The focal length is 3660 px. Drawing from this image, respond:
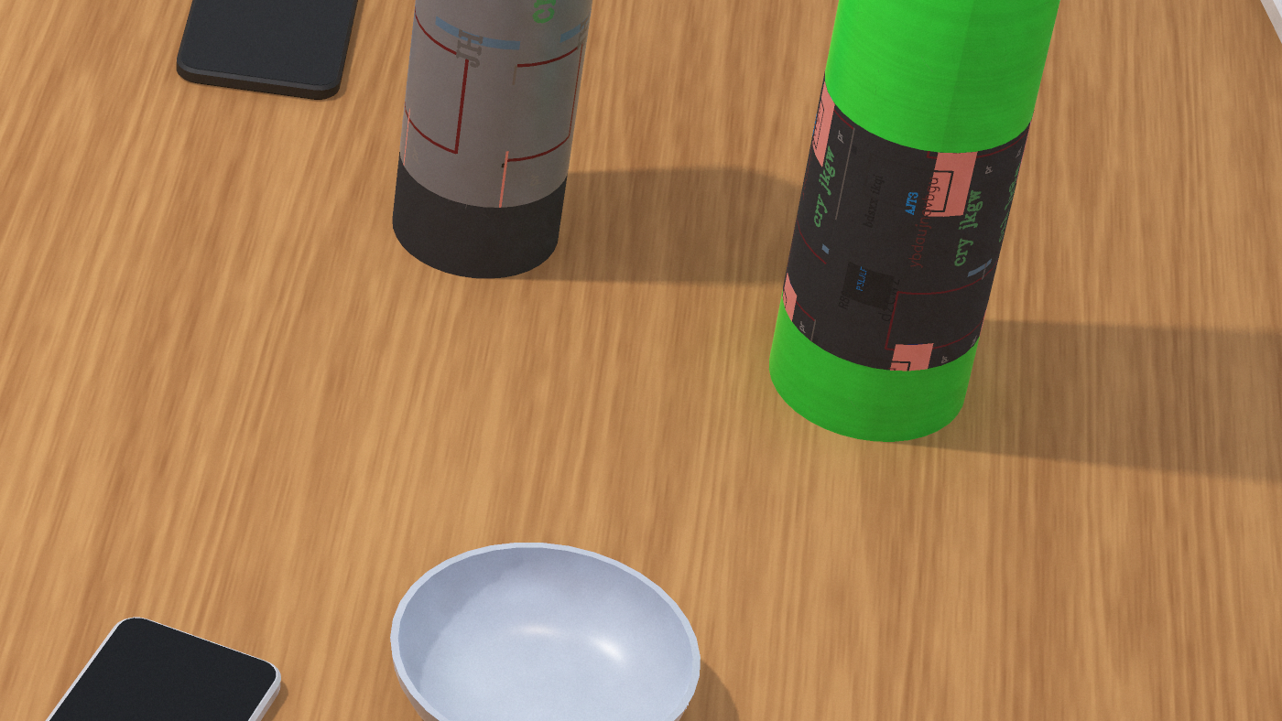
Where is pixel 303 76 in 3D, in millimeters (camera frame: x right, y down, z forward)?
(-159, -134, 1724)

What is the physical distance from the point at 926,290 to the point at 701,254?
0.167 metres

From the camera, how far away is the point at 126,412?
5.033 ft

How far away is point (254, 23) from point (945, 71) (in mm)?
426

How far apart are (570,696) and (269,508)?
15.9 centimetres

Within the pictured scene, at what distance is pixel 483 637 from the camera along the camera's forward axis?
1.447 metres

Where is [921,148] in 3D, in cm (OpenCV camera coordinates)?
(11.4, -8.6, 148.5)

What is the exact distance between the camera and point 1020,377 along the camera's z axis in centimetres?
163.0

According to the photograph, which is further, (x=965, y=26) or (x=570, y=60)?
(x=570, y=60)

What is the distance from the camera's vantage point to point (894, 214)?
59.34 inches

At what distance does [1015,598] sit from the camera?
151.5 centimetres

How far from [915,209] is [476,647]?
0.841ft

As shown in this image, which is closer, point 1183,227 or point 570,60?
point 570,60

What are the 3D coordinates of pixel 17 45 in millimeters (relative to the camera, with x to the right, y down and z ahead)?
(-294, -149, 1729)

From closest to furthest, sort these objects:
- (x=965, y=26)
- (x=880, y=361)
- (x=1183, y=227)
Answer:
1. (x=965, y=26)
2. (x=880, y=361)
3. (x=1183, y=227)

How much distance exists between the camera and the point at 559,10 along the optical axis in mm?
1554

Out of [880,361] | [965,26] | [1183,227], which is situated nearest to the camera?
[965,26]

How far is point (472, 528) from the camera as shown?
150.6 centimetres

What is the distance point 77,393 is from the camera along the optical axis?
153.9cm

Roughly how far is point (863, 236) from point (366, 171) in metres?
0.278

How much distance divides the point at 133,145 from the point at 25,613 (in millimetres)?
315

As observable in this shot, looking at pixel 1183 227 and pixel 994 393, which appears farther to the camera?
pixel 1183 227

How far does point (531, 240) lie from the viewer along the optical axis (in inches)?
64.28
